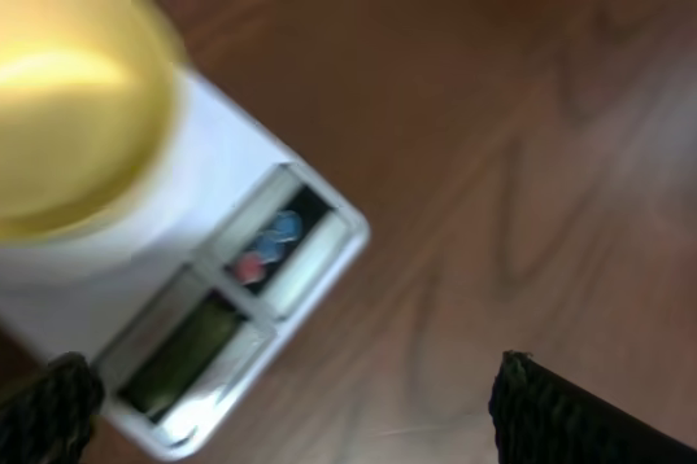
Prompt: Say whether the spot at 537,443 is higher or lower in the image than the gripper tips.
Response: lower

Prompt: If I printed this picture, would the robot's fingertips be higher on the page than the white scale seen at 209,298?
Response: no

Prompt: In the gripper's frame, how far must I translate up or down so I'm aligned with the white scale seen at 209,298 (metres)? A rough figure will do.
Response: down 0.05 metres

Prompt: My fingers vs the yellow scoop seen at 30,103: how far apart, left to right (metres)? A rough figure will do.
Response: left 0.12 metres

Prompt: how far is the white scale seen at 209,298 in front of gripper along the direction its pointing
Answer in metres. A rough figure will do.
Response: ~0.10 metres

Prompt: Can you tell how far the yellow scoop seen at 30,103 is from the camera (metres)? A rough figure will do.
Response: ~0.19 metres

